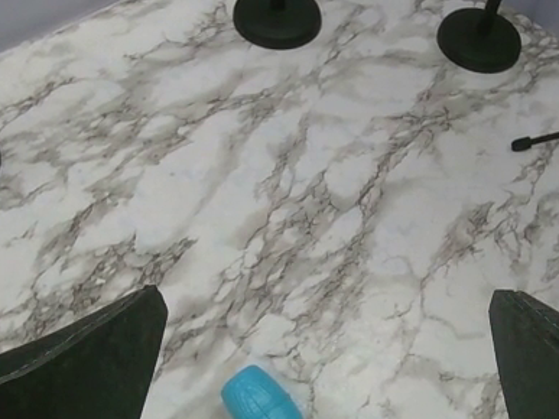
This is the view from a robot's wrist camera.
How far away does the surface at x=311, y=149 sit from the point where this was shot (cm)? Format: JSON -> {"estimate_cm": 61.4}
how far away is the surface at x=390, y=296 from the surface at x=244, y=395
(in cm) Format: JSON -> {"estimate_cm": 17.0}
Compute the norm of the vector from the surface at x=175, y=231 to the surface at x=311, y=149. (in cm) Format: JSON -> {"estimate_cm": 16.9}
camera to the surface at x=486, y=137 distance pls
(in cm) Format: JSON -> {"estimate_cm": 63.1}
does the surface at x=244, y=395 sit closer to the lens than the surface at x=175, y=231 does
Format: JSON -> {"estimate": true}
How far into the scene is the surface at x=390, y=296, counting from the camera (cm)? Format: JSON -> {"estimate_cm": 51.9}
Compute the norm of the vector from the surface at x=283, y=273 to the surface at x=486, y=137. (in cm) Format: JSON -> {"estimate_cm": 29.0}
What depth would a depth sensor at the camera report for the surface at x=283, y=273 (cm)? Format: JSON -> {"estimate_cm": 53.2}
